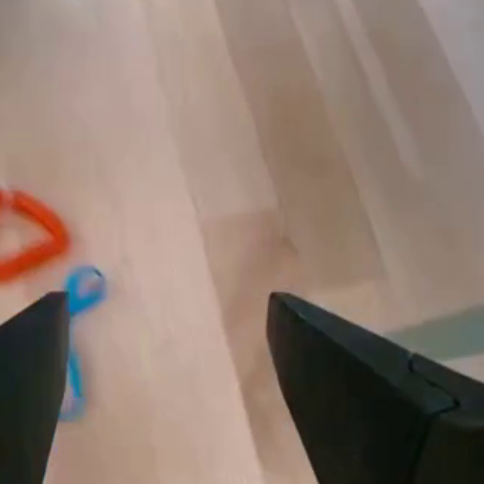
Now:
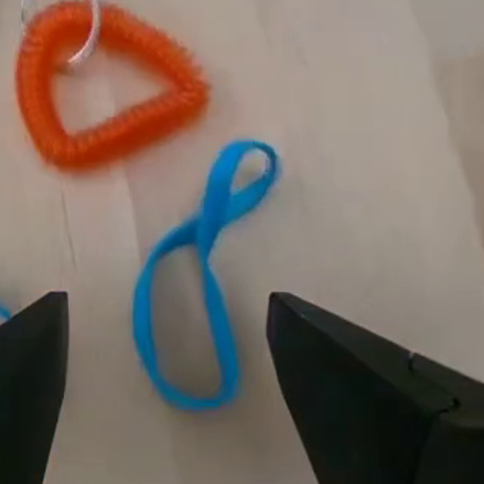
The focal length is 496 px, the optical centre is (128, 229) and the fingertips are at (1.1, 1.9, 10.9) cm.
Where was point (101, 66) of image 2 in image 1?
[12, 222]
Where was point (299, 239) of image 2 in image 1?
[117, 324]
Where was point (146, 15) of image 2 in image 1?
[38, 197]
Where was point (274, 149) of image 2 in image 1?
[102, 273]
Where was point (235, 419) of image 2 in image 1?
[84, 431]
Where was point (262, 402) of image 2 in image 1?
[99, 421]
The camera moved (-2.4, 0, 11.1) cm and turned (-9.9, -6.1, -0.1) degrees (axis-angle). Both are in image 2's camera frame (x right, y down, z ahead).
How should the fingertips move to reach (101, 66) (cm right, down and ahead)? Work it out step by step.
In image 1: (12, 222)
Lens distortion: small
Without the rotation = (12, 222) rotated by (9.9, 6.1, 0.1) degrees = (65, 136)
Shift in y = 136 − 66 = 70 px
Pixels from centre = 136 − 229 = -93 px
Depth = (focal length × move down − pixels from centre × move ahead) / shift = (496 × 0 − (-93) × 11.1) / 70 = (0 − (-1032.3)) / 70 = 1032.3 / 70 = 14.7 cm
Right of the camera = (x − centre x) × depth / focal length = (101 − 128) × 14.7 / 496 = -0.8 cm
Down from the camera = (y − centre y) × depth / focal length = (66 − 229) × 14.7 / 496 = -4.8 cm
From the fingertips = (right, down, depth) − fingertips = (-0.8, -4.8, 14.7) − (1.1, 1.9, 10.9) = (-1.9, -6.7, 3.8) cm
Between the fingers? no
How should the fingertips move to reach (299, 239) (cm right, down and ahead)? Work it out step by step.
In image 1: (117, 324)
Lens distortion: small
Without the rotation = (117, 324) rotated by (9.9, 6.1, 0.1) degrees = (170, 237)
Shift in x = 170 − 299 = -129 px
Pixels from centre = 170 − 128 = 42 px
Depth = (focal length × move right − pixels from centre × move ahead) / shift = (496 × (-2.4) − 42 × 11.1) / (-129) = (-1190.4 − 466.2) / (-129) = -1656.6 / (-129) = 12.8 cm
Right of the camera = (x − centre x) × depth / focal length = (299 − 128) × 12.8 / 496 = 4.4 cm
Down from the camera = (y − centre y) × depth / focal length = (239 − 229) × 12.8 / 496 = 0.3 cm
From the fingertips = (right, down, depth) − fingertips = (4.4, 0.3, 12.8) − (1.1, 1.9, 10.9) = (3.3, -1.6, 1.9) cm
Between the fingers? no
